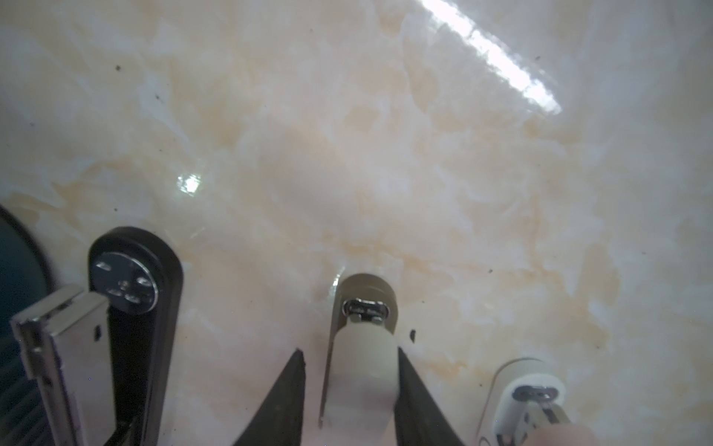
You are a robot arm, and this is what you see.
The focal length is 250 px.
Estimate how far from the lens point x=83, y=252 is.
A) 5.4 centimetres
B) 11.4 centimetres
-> B) 11.4 centimetres
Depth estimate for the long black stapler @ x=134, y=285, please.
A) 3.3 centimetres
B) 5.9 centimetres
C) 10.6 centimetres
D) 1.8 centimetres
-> C) 10.6 centimetres
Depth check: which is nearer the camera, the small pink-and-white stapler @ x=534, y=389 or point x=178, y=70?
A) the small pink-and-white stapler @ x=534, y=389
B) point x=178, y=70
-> B) point x=178, y=70
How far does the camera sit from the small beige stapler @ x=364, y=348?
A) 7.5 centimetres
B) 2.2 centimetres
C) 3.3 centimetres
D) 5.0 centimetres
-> A) 7.5 centimetres
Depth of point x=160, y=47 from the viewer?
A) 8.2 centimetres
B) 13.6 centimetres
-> A) 8.2 centimetres
